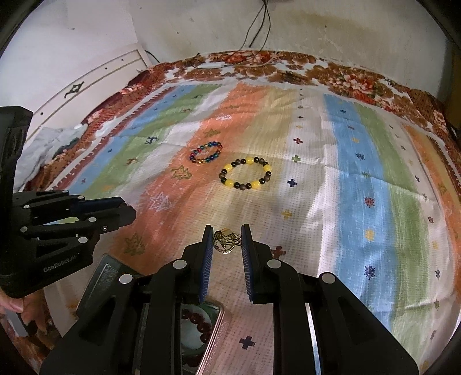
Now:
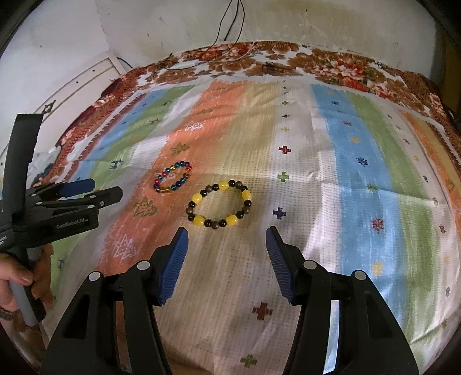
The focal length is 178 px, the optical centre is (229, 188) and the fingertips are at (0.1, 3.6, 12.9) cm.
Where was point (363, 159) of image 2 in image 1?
[361, 154]
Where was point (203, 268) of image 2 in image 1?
[230, 218]
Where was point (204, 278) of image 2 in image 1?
[231, 225]
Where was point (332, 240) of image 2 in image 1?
[332, 207]
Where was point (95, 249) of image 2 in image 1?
[129, 203]
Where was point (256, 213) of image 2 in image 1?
[274, 182]
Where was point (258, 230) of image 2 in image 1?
[276, 193]
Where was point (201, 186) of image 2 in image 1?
[231, 160]
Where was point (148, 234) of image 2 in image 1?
[183, 192]
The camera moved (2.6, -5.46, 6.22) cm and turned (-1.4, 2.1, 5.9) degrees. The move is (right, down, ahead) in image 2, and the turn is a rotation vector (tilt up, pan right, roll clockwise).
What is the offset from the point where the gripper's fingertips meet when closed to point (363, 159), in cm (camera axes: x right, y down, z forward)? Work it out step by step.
Same point in image 1: (361, 154)
Lens distortion: too large to triangulate
Depth by eye ≈ 23.6 cm
Right of the camera ≈ 22.8 cm
Down from the camera ≈ -5.1 cm
From the fingertips = (right, down, depth) − fingertips = (22.8, -5.1, 23.6) − (0.1, 3.6, 12.9) = (22.7, -8.7, 10.7) cm
Between the fingers? no
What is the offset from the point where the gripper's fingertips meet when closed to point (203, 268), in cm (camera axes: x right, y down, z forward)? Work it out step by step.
Same point in image 1: (230, 218)
Lens distortion: too large to triangulate
Depth by eye ≈ 18.2 cm
Right of the camera ≈ -3.0 cm
Down from the camera ≈ 8.9 cm
From the fingertips = (right, down, depth) − fingertips = (-3.0, 8.9, 18.2) − (0.1, 3.6, 12.9) = (-3.1, 5.3, 5.3) cm
Between the fingers? no
